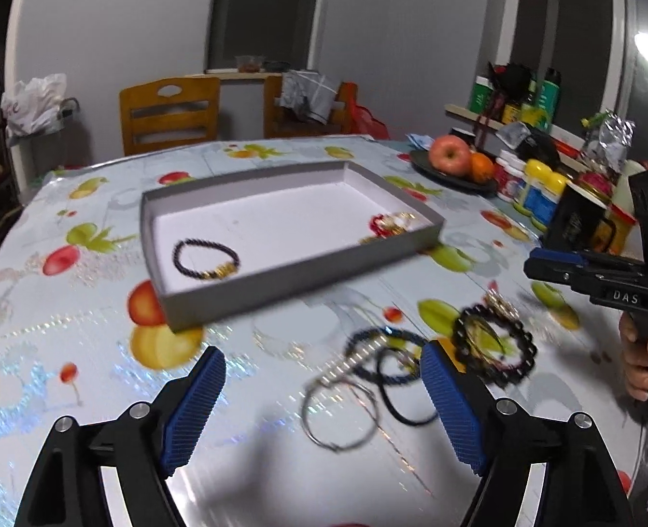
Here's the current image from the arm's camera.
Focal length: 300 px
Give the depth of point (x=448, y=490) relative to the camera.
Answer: 12.1 cm.
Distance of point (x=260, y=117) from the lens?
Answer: Approximately 125.1 cm.
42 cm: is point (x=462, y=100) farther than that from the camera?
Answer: Yes
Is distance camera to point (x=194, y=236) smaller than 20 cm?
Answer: No
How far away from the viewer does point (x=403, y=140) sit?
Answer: 131.6 cm, roughly.
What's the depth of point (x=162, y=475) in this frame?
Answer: Maybe 5.2 cm.
